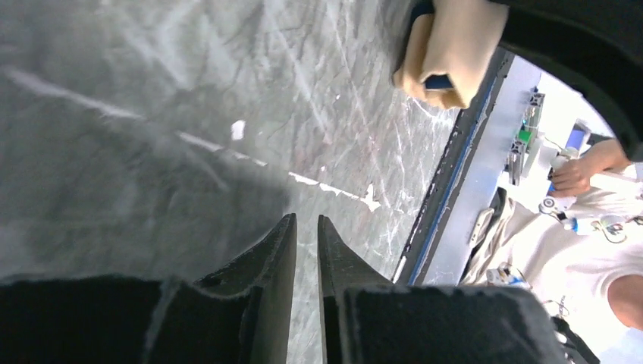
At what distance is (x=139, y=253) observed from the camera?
0.338ft

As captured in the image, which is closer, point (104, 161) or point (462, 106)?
point (104, 161)

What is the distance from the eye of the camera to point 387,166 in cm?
23.2

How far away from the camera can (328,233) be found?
0.114 m

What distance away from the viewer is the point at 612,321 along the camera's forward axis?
90.7cm

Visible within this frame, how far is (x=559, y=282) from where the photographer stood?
96.0cm

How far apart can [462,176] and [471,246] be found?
34.5 centimetres

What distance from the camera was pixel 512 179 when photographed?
97.9 centimetres

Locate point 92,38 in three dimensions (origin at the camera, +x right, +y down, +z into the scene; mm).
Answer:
(-53, -34, 75)

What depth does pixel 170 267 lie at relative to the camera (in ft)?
0.372

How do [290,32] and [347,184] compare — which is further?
[347,184]

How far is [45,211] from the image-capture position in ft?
0.260

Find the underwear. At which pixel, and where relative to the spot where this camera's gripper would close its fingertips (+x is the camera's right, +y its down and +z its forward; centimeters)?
(447, 45), offset (6.8, -8.5, 1.0)

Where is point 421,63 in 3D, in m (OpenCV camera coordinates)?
(0.055, -0.066, 0.179)

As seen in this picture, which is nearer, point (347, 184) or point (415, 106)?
point (347, 184)

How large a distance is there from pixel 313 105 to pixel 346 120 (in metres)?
0.031

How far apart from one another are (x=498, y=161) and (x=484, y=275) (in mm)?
538

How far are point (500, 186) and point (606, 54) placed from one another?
0.940 m
